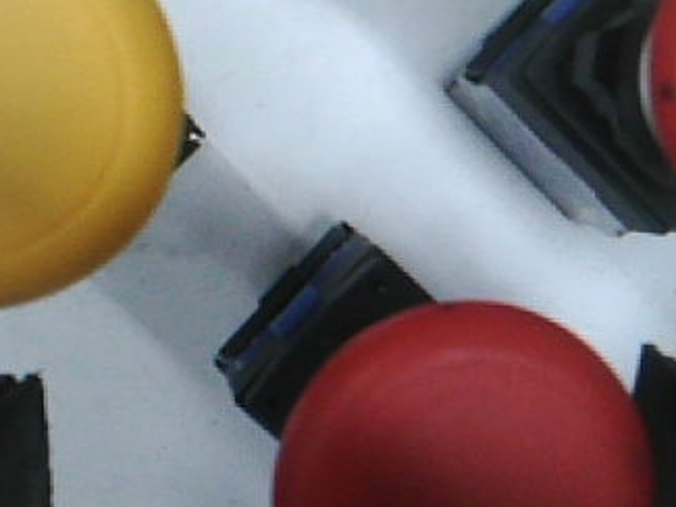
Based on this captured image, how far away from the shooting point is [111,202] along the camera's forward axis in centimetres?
9.2

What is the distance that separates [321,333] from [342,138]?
0.045 m

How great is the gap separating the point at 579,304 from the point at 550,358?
8.3cm

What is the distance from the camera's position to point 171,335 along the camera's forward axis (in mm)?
169

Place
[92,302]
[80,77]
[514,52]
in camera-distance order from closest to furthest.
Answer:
1. [80,77]
2. [514,52]
3. [92,302]

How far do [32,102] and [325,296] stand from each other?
0.059 meters

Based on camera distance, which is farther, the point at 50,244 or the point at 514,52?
the point at 514,52

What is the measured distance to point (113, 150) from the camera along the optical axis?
9.1 centimetres

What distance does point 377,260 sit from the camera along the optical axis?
138 mm

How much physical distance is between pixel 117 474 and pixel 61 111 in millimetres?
95

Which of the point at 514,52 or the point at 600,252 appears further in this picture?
the point at 600,252

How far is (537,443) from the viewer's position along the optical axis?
3.93 inches

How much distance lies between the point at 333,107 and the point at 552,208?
4.2 centimetres

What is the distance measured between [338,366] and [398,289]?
0.041 meters

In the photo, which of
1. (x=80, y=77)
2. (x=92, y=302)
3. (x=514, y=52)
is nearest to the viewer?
(x=80, y=77)

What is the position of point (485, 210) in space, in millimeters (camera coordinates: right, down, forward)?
(25, -7, 175)

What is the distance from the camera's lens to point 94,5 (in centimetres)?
8.9

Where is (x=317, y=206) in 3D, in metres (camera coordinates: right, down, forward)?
(-0.003, -0.008, 0.171)

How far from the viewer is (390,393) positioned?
0.098 m

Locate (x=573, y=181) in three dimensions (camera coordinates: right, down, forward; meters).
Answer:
(0.036, -0.011, 0.155)

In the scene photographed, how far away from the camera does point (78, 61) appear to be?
0.090 metres

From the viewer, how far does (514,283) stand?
177mm

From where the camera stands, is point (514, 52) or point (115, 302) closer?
point (514, 52)
